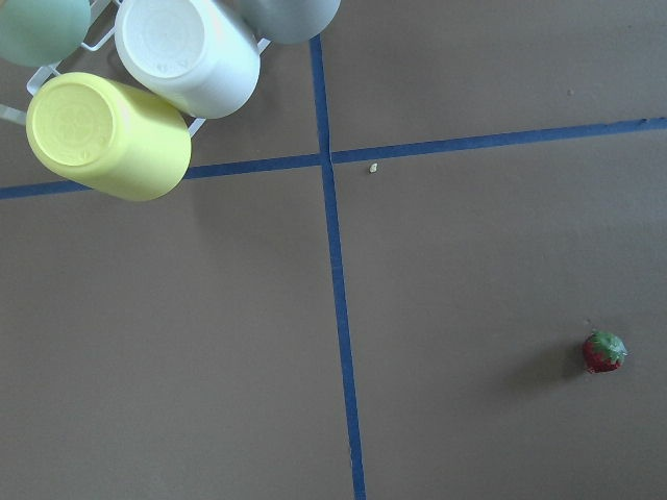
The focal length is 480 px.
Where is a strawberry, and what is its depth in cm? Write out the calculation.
Pixel: (606, 353)
Endpoints: (604, 331), (604, 371)
Apparent size = 371 - 331 = 40 px
Physical size: about 3.1 cm
Depth = focal length * physical size / apparent size = 480 * 3.1 / 40 = 37.2 cm
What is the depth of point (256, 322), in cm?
41.8
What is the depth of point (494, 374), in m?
0.413
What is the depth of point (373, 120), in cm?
40.6
